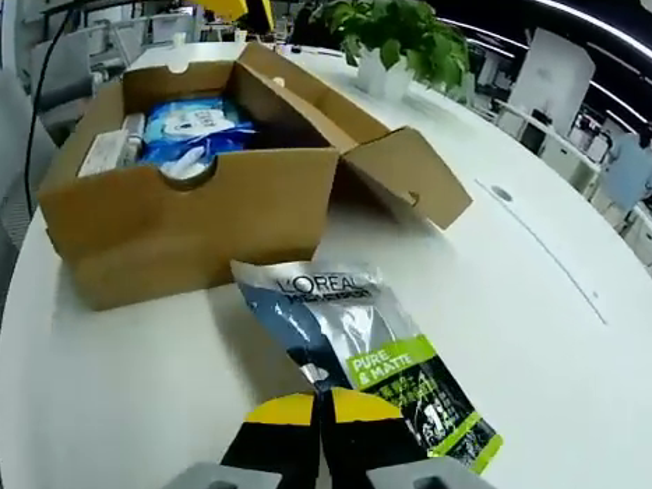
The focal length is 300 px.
Estimate how far the spot at pixel [487, 60] lies from the spot at pixel [264, 338] in the physical scene. Answer in a sentence. -> I'd say 257.4 inches.
Let me know the depth of the spot at pixel [331, 252]. Tell me briefly. -> Somewhere near 8.7 inches.
camera to the spot at pixel [221, 379] distance pls
Tell me briefly. -> About 5.3 inches from the camera.
how far away is the spot at pixel [291, 280] from the camera in this shot
Answer in a sentence. -> It's 5.9 inches away.
Length of the straight line joining the spot at pixel [550, 268] and the spot at pixel [331, 252]? Tell me briefly. -> About 11.0 inches, straight-line.
In this image, is the spot at pixel [398, 370] over 9.2 inches away from the camera? Answer yes or no. -> No.
how much further is the spot at pixel [487, 60] than the spot at pixel [264, 338] from the cam
Tell me briefly. -> About 166.4 inches further away.
